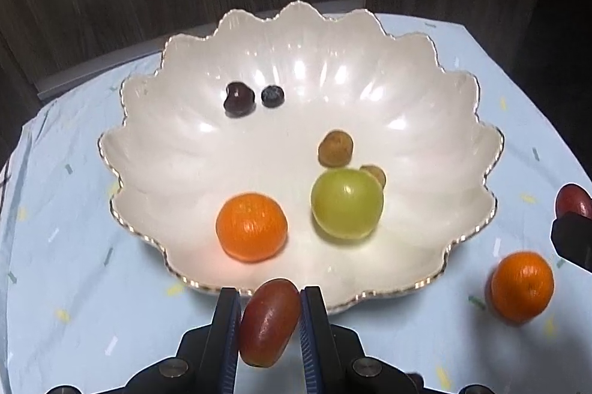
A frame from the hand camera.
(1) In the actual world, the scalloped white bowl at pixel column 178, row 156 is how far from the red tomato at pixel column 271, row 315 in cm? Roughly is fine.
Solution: roughly 21 centimetres
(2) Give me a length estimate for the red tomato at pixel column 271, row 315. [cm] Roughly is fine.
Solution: It's about 3 centimetres long.
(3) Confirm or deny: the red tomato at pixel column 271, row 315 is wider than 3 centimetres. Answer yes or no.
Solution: no
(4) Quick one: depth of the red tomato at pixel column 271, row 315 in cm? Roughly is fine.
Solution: 11 centimetres.
